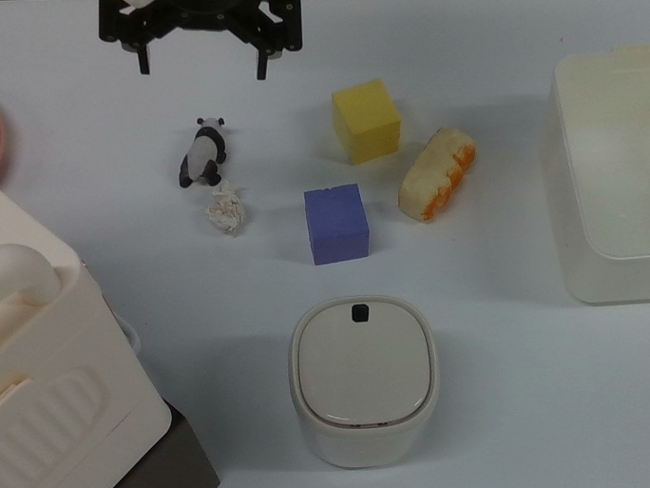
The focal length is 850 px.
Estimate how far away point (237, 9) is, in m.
0.617
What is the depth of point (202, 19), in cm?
62.5
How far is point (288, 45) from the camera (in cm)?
65.8
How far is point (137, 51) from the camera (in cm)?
65.7
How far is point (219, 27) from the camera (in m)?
0.621
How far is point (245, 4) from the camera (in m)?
0.612
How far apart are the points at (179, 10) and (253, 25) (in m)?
0.061
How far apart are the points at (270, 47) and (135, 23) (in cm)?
10.3
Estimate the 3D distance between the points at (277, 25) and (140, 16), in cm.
10.4
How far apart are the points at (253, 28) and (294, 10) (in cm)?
3.8
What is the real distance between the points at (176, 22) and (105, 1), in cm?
5.0
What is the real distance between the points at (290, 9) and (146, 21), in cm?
10.8
